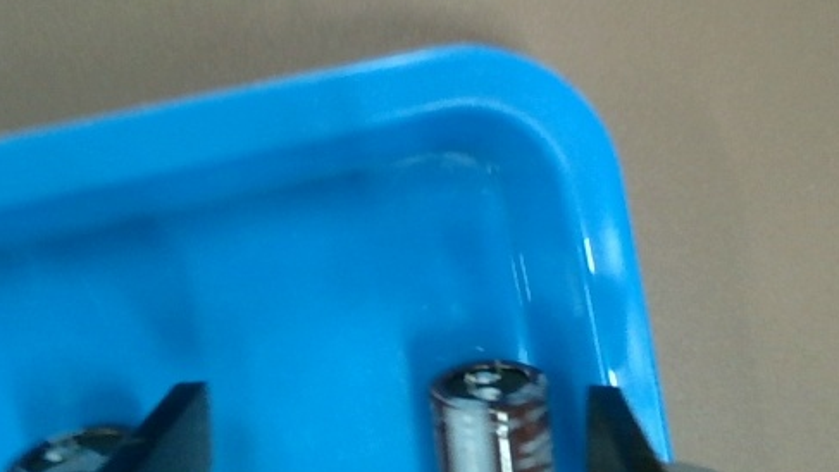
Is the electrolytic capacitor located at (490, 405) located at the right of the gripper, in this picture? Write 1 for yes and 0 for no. 1
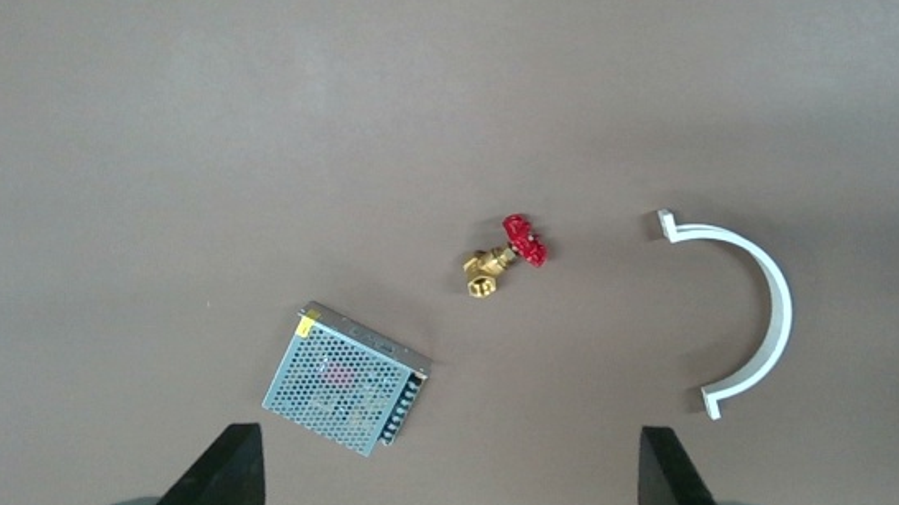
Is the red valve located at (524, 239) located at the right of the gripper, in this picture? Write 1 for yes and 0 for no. 1
